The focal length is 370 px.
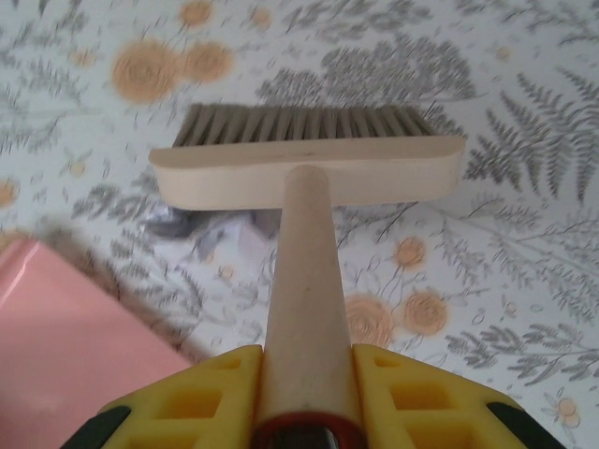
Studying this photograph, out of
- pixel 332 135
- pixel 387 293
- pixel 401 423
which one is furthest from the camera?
pixel 387 293

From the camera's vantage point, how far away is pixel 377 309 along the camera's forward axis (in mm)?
228

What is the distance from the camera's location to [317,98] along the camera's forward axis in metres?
0.25

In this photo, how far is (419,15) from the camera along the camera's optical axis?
0.859 feet

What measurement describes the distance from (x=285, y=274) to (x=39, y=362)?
0.20 meters

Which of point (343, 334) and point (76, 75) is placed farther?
point (76, 75)

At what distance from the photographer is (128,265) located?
0.23 meters

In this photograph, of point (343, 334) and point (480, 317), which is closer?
point (343, 334)

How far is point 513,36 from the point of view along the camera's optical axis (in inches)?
10.34

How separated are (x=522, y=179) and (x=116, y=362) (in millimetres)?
286

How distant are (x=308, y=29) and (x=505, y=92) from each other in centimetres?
14.6

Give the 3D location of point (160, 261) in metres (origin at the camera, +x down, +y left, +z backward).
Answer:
(0.023, 0.088, -0.227)

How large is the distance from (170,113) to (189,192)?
0.10 m

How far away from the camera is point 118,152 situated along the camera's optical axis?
0.24 metres

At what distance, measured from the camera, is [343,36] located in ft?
0.84

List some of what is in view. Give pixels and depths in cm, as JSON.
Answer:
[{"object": "hand brush", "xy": [309, 170], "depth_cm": 16.4}]

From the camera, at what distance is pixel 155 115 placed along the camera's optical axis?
0.24 metres

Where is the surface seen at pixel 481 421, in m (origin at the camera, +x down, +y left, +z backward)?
(0.033, -0.030, -0.061)
